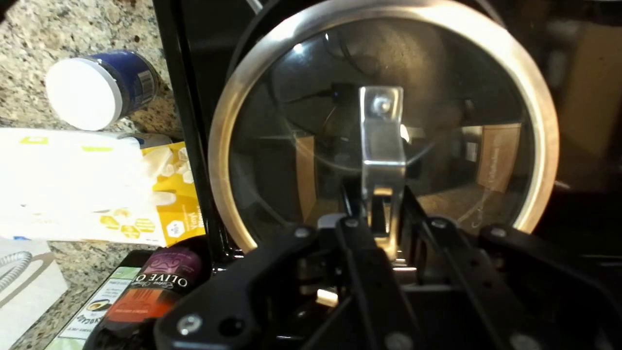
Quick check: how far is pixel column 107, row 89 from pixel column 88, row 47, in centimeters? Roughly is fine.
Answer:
around 11 cm
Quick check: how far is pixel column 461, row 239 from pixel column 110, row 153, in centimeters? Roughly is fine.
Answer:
around 37 cm
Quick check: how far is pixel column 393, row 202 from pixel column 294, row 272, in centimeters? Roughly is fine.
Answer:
around 6 cm
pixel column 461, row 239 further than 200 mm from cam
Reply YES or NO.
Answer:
NO
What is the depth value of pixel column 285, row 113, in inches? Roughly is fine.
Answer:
around 8 in
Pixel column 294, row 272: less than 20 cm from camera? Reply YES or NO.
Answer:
YES
